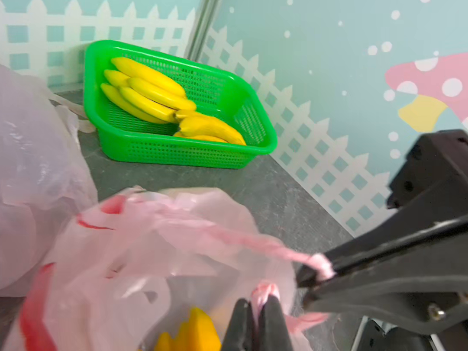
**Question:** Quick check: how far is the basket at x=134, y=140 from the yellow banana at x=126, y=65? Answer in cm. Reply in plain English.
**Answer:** Best guess: 20.8 cm.

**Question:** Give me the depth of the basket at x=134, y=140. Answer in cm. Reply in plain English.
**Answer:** The basket at x=134, y=140 sits about 46.9 cm away.

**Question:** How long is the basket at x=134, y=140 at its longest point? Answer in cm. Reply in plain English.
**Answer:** Best guess, 38.4 cm.

